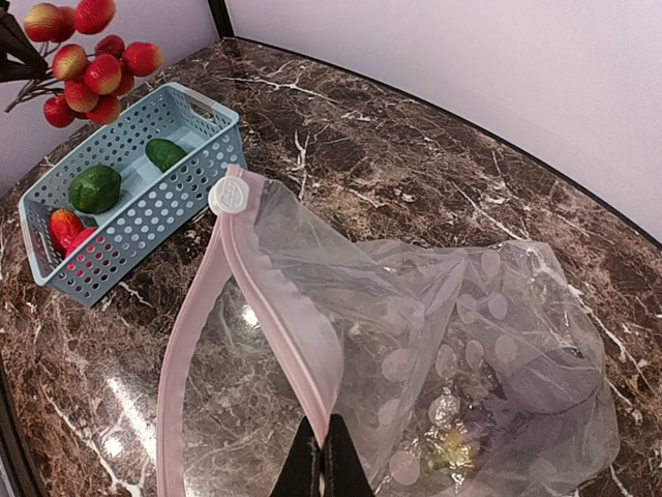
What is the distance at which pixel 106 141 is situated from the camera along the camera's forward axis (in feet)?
1.449

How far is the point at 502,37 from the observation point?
34.8cm

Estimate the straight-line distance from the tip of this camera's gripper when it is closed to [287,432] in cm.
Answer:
20.7

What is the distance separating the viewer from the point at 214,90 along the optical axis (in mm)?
587

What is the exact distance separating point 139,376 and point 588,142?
23.00 inches

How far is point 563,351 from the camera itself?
0.876 ft

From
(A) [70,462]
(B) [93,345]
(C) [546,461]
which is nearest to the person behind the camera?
(C) [546,461]

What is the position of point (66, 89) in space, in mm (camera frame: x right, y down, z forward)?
(-242, -151, 252)

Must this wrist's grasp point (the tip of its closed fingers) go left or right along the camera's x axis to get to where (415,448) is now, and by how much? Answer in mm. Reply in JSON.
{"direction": "right", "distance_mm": 76}

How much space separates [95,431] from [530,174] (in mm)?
582

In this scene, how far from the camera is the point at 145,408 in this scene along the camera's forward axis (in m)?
0.291

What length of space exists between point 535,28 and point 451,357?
14.91 inches

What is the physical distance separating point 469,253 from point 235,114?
299mm

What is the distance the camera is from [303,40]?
24.32 inches

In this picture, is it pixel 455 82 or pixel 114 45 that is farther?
pixel 455 82

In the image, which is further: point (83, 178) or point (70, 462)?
point (83, 178)

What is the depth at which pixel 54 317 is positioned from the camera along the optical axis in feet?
1.182

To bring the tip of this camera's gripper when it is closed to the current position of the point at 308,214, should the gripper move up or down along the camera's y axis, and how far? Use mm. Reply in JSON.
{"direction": "up", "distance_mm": 90}

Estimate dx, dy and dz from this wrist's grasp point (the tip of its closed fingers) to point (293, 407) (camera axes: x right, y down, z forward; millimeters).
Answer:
(-25, 83, 189)

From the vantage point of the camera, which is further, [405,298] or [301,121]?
[301,121]

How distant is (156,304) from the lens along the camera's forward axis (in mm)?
354

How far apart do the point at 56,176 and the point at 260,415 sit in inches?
17.03

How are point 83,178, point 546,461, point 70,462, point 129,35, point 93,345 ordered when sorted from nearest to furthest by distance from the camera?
point 546,461 < point 70,462 < point 93,345 < point 83,178 < point 129,35

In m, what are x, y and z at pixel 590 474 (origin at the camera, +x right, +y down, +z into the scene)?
(0.235, 0.197, 0.203)

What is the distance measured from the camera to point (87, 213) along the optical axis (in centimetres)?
42.5

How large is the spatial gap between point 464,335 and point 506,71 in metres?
0.336

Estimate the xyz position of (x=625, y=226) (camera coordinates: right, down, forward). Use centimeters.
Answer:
(38.2, -2.9, 33.1)
